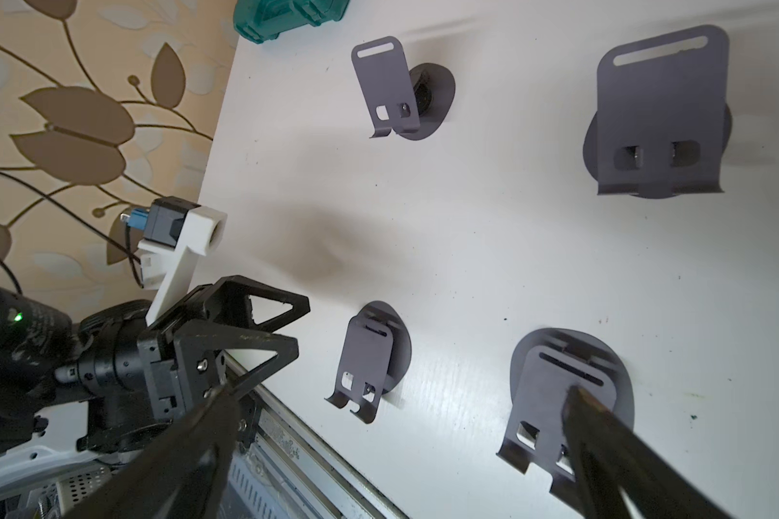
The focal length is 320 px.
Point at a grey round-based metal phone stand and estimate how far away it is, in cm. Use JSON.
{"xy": [375, 359], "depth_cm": 32.2}
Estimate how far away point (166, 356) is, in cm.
24.0
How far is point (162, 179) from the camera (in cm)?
65.9
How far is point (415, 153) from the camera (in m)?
0.353
